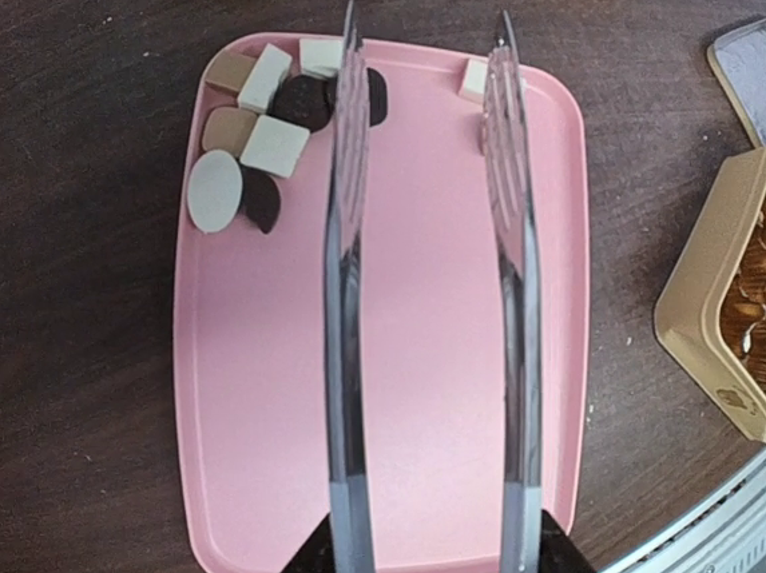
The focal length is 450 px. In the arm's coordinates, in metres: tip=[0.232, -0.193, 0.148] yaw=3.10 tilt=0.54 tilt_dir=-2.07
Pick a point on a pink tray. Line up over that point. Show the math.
Pink tray: at (247, 285)
Where the gripper would land: (368, 414)
Error right in the image ≈ -0.063 m
Error up in the image ≈ 0.066 m
Image right, in the arm's axes = (cos(yaw), sin(yaw)) = (cos(3.10), sin(3.10)) = (-0.999, 0.042)
Image up, in the arm's axes = (-sin(yaw), cos(yaw)) = (-0.042, -0.999)
Move = error right · image right + error up · image up = -0.063 · (-0.999, 0.042) + 0.066 · (-0.042, -0.999) = (0.060, -0.069) m
New position = tip + move = (0.232, -0.193) + (0.060, -0.069) = (0.292, -0.262) m
Distance to move = √(0.060² + (-0.069)²) = 0.091 m
Lined up before the move (within 0.02 m)? 0.091 ≥ 0.02, so no
